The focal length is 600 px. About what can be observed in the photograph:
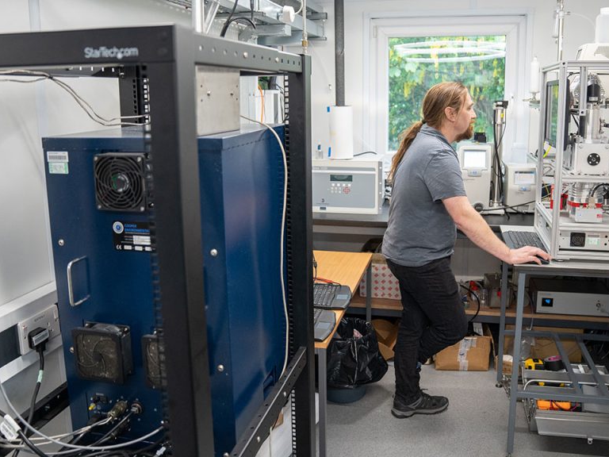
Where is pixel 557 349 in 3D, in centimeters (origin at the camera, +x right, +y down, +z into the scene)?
(141, 68, 329)

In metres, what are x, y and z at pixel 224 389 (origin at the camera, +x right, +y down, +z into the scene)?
(-0.15, 0.31, 1.15)

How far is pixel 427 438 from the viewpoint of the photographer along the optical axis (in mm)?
2672

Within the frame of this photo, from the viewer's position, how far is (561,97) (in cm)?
227

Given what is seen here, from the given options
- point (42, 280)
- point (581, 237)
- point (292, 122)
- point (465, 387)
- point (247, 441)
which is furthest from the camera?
point (465, 387)

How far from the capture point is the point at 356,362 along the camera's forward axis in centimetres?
283

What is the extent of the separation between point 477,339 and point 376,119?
1.67 m

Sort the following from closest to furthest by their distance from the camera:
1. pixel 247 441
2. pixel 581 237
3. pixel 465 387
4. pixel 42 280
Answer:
pixel 247 441
pixel 42 280
pixel 581 237
pixel 465 387

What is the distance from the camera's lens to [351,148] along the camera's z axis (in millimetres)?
3420

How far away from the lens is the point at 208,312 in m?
1.11

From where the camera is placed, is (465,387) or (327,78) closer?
(465,387)

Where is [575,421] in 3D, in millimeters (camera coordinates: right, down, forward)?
(1139, 812, 2471)

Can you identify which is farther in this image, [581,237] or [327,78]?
[327,78]

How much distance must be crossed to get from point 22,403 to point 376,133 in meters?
3.06

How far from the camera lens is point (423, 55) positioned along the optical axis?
3984mm

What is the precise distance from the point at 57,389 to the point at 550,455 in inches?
79.4

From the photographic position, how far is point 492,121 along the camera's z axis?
12.7 feet

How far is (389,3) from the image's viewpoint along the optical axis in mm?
3901

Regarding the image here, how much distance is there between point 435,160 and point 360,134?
1820 mm

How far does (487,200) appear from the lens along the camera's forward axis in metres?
3.36

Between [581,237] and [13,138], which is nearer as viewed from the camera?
[13,138]

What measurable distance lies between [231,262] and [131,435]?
45 cm

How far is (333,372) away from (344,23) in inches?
91.8
